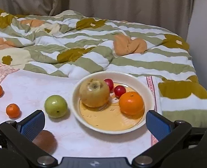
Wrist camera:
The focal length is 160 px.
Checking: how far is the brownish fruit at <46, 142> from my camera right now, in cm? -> About 30.0 centimeters from the camera.
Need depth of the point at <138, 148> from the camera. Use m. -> It's 0.328 meters away.
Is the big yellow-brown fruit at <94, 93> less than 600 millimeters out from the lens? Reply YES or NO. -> YES
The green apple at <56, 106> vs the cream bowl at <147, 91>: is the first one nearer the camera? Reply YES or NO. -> YES
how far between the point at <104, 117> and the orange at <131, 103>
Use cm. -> Just about 7.2 centimeters.
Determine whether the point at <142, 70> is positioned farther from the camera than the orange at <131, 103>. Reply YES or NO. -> YES
